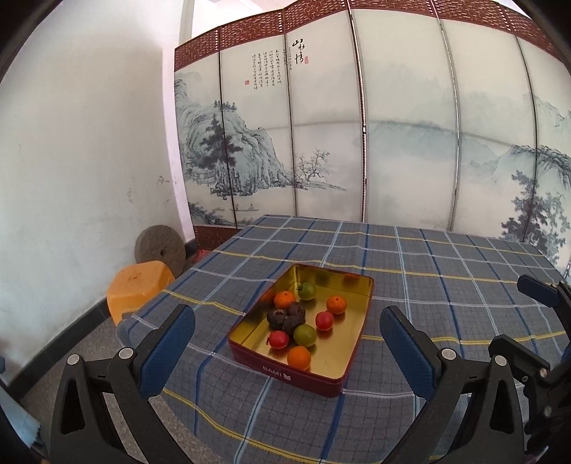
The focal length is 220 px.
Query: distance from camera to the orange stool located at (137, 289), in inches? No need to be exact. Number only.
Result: 29
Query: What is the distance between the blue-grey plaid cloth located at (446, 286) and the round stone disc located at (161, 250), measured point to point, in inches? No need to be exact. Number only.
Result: 70
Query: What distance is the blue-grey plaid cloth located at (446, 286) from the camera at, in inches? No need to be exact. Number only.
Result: 16
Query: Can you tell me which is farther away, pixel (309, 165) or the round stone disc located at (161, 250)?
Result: round stone disc located at (161, 250)
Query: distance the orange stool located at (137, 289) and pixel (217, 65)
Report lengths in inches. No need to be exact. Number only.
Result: 60
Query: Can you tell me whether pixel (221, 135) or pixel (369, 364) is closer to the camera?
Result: pixel (369, 364)
